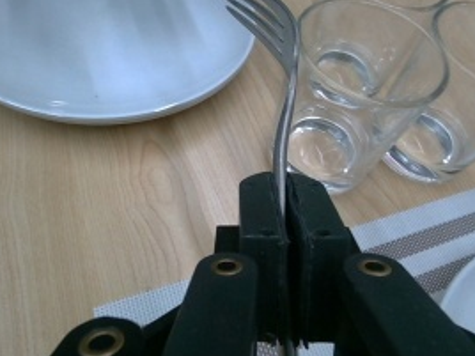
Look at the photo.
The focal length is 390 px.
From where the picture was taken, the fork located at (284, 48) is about 0.13 m away.
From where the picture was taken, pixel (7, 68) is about 0.23 m away.
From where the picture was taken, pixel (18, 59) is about 0.24 m away.
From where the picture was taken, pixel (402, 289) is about 0.06 m away.
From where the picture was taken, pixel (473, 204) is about 0.24 m away.
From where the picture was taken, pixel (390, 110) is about 0.16 m away.
